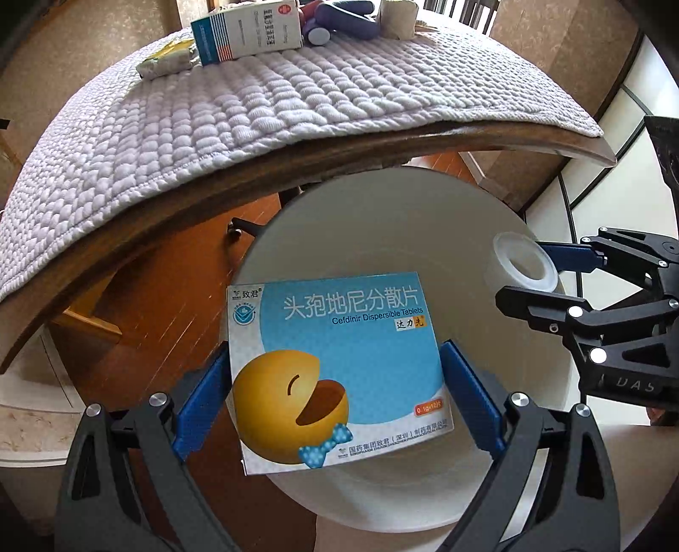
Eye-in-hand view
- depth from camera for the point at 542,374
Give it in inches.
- 6.4 in
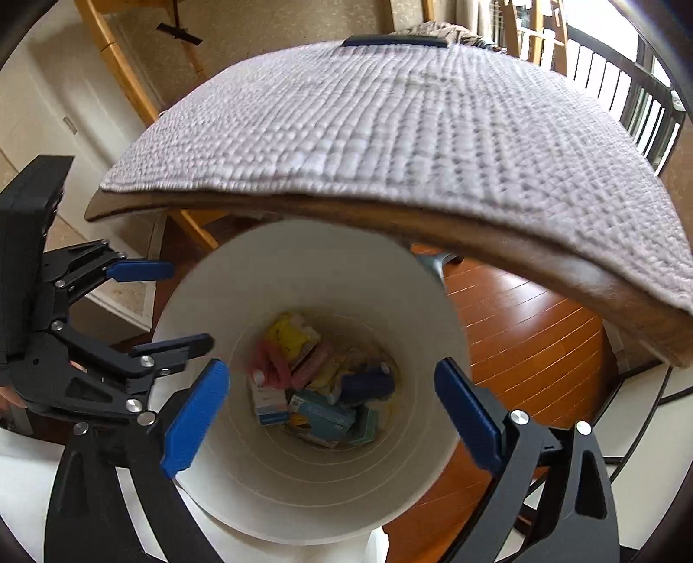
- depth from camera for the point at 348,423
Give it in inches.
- 12.1 in
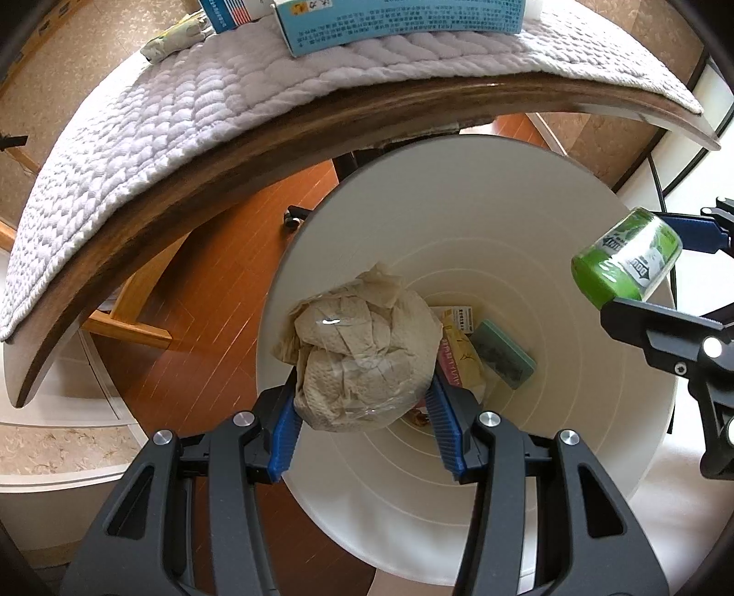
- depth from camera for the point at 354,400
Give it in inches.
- 3.3 in
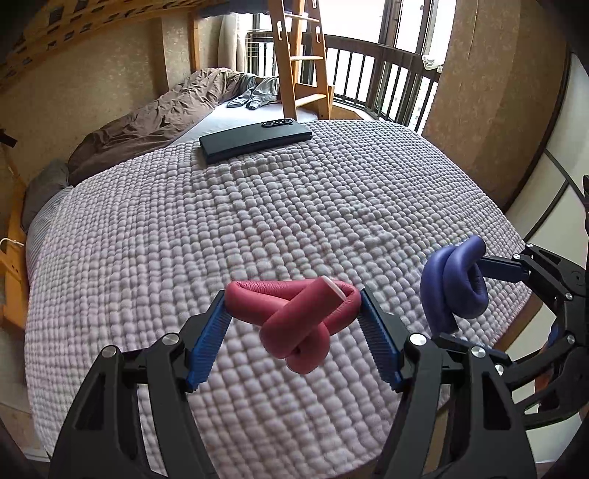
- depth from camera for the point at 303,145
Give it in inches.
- 11.6 in
